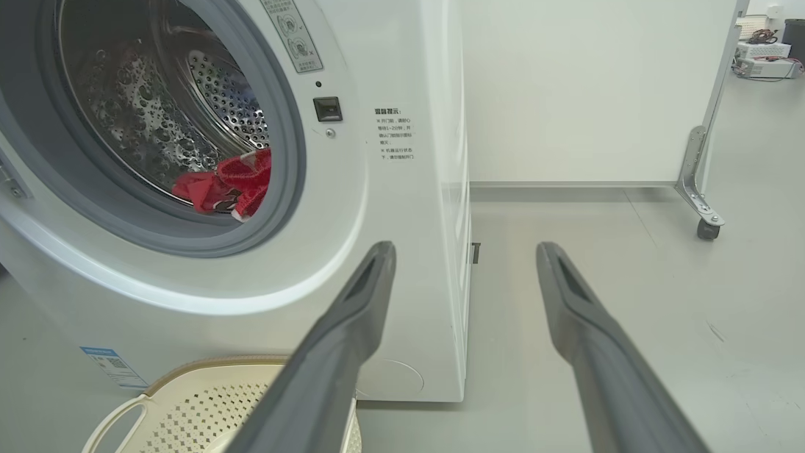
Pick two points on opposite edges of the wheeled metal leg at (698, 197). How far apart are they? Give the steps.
Physical span ≈ 23.4 cm
Opposite edges: (688, 142), (706, 239)
Span in the image = sqrt((706 - 688)^2 + (239 - 142)^2) = 99 px
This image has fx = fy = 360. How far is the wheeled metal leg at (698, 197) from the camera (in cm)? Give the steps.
Distance = focal length * physical span / span in the image = 360 * 23.4 / 99 = 85.1 cm
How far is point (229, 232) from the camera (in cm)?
37.7
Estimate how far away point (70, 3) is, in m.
0.339
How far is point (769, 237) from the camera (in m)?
0.802
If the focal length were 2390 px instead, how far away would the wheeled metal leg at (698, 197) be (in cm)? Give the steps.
Distance = focal length * physical span / span in the image = 2390 * 23.4 / 99 = 564.9 cm
